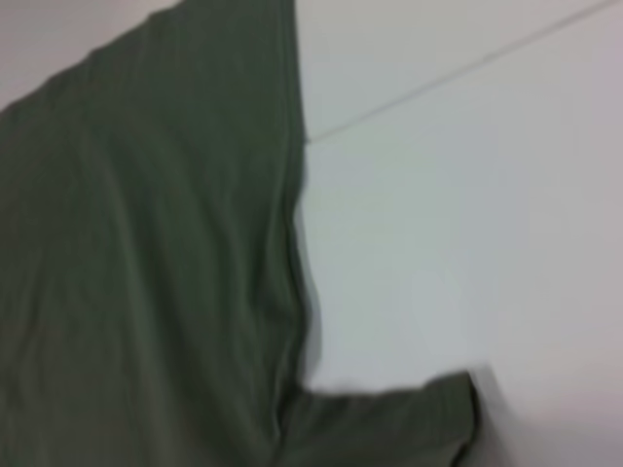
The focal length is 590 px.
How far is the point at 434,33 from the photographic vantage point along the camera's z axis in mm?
381

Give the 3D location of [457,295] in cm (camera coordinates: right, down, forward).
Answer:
(6.9, 2.9, 29.0)

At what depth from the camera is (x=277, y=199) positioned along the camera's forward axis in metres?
0.383

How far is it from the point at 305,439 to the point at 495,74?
227mm

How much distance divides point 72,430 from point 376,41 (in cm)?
32.9

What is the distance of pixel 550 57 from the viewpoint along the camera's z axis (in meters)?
0.326

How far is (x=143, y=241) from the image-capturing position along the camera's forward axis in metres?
0.436

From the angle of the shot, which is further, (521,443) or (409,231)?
(409,231)

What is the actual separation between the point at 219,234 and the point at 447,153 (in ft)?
0.523

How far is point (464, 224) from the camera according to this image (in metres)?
0.306

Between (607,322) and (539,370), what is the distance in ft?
0.113

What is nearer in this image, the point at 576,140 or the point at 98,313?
the point at 576,140

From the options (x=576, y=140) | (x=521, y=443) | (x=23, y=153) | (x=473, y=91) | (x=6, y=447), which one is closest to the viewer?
(x=521, y=443)

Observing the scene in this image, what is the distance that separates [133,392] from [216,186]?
5.88 inches

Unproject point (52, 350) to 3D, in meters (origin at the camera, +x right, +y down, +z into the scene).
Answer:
(-0.195, 0.084, 0.438)

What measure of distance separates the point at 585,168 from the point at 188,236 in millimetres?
255

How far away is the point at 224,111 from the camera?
462mm

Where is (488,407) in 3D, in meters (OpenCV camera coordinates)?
(0.075, 0.075, 0.260)

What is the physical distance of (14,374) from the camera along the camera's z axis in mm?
450

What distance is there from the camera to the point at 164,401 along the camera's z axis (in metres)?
0.354

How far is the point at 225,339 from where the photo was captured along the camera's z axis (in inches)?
13.82

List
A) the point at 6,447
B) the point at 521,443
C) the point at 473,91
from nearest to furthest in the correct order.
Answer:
the point at 521,443 < the point at 473,91 < the point at 6,447

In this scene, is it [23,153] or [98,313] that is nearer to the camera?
[98,313]
